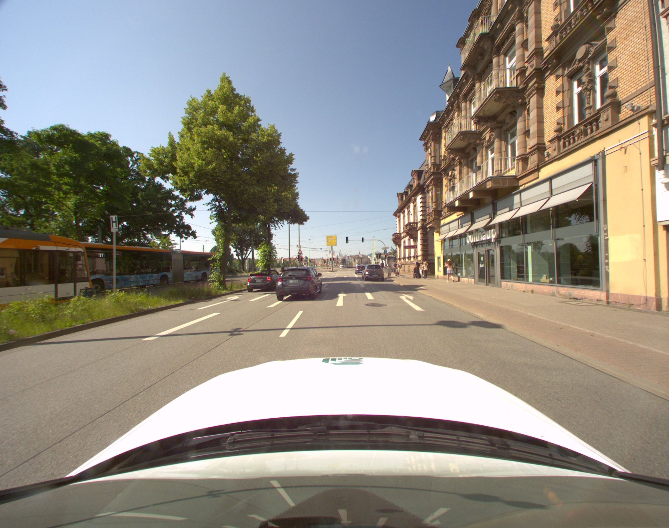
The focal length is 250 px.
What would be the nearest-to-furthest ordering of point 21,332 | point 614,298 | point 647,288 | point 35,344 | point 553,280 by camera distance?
point 35,344 → point 21,332 → point 647,288 → point 614,298 → point 553,280

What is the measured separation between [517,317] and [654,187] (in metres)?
5.06

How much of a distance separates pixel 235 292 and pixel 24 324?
391 inches

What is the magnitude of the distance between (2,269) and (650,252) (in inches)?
932

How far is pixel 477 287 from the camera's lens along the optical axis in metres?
13.8

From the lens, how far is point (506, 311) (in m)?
7.62

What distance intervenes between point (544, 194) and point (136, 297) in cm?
1647

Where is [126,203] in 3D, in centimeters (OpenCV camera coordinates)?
(-1794, -491, 2109)

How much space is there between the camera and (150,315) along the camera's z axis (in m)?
8.54

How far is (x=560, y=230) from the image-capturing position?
9666 millimetres

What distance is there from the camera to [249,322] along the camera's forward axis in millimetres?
6754

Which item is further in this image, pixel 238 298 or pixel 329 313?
pixel 238 298

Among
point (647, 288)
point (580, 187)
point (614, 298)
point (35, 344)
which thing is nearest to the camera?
point (35, 344)

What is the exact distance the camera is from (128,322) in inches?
287

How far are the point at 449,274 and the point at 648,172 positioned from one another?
482 inches

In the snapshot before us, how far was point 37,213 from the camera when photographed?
109ft

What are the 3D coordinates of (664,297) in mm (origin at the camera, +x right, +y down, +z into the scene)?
(8759, 917, 6731)

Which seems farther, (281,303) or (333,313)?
(281,303)

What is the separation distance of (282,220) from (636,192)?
872 inches

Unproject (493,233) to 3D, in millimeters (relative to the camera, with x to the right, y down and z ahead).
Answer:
(8450, -1554, 13684)

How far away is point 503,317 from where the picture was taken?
6.90m

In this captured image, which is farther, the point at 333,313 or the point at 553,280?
the point at 553,280

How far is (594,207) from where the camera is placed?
26.9 ft
